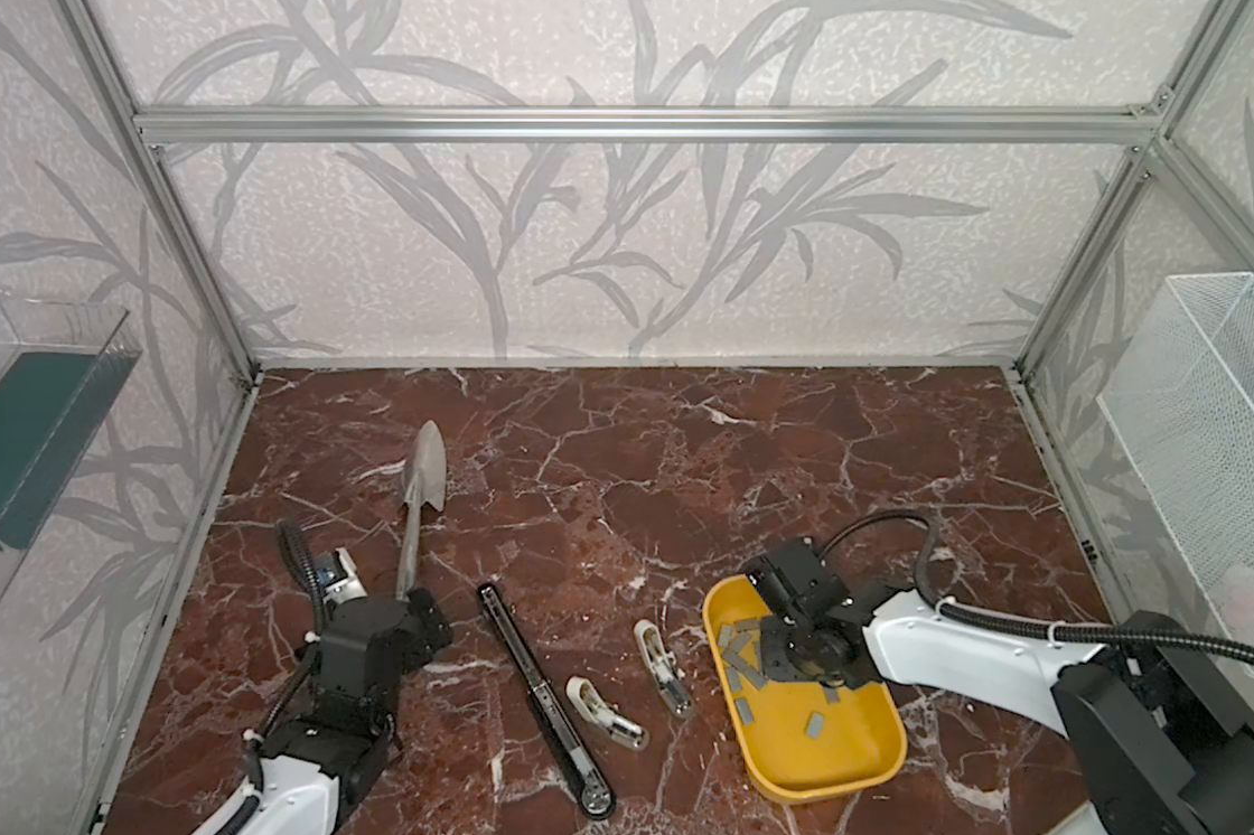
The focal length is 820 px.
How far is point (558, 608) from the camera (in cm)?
98.4
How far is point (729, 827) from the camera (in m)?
0.829
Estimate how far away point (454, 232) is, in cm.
110.0
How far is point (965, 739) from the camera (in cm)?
89.0
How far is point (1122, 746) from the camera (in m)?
0.458
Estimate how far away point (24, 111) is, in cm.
81.0
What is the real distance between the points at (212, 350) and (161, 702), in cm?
51.2
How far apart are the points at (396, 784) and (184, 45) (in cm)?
83.0
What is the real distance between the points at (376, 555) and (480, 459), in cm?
19.0
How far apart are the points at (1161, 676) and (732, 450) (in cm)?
66.8
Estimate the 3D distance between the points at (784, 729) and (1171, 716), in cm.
43.0
